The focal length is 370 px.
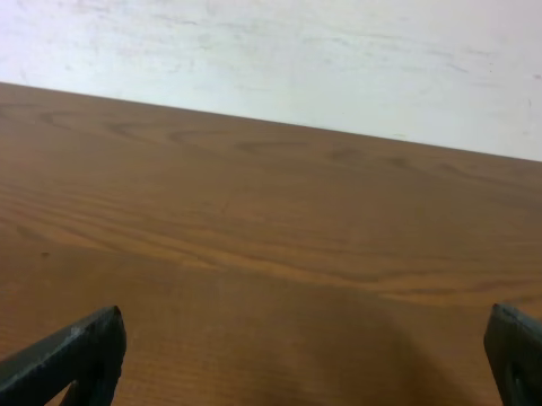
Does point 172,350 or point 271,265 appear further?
point 271,265

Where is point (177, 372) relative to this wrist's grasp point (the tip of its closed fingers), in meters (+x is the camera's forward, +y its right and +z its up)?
(0.160, -0.071, -0.081)

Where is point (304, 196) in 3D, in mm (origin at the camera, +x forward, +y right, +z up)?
(439, 41, 7)

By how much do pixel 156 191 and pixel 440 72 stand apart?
0.43 m

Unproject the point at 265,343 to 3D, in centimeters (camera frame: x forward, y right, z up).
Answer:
(27.6, -0.3, -10.5)

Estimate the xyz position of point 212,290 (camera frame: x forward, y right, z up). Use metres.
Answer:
(0.315, -0.048, -0.074)

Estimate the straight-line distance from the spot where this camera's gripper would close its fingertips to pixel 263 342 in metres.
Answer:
0.20

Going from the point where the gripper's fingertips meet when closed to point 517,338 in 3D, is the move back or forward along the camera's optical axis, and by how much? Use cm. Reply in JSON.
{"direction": "back", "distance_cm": 2.0}

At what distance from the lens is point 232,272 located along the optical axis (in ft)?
1.09

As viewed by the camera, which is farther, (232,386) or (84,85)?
(84,85)

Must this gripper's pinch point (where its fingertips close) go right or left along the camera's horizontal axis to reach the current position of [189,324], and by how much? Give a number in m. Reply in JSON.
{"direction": "left", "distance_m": 0.070}

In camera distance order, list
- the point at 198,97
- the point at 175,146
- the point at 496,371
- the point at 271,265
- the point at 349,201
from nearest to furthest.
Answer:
the point at 496,371
the point at 271,265
the point at 349,201
the point at 175,146
the point at 198,97

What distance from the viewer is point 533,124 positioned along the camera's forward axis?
53.2 cm

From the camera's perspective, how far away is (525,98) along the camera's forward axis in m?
0.51

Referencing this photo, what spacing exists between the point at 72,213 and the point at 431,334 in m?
0.36

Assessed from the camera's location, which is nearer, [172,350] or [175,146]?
[172,350]

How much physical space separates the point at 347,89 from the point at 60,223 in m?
0.43

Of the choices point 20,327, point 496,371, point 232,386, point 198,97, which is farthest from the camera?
point 198,97

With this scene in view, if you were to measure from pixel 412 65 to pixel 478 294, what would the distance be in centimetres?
35.3

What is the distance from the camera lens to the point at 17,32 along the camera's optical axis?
632 mm

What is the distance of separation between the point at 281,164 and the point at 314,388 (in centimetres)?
31.2

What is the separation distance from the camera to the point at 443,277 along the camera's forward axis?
0.34 metres

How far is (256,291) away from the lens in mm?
317

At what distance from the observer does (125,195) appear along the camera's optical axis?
42.1 centimetres

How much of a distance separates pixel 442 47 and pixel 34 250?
551 mm

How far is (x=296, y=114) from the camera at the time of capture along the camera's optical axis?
608 mm

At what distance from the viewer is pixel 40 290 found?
308 millimetres
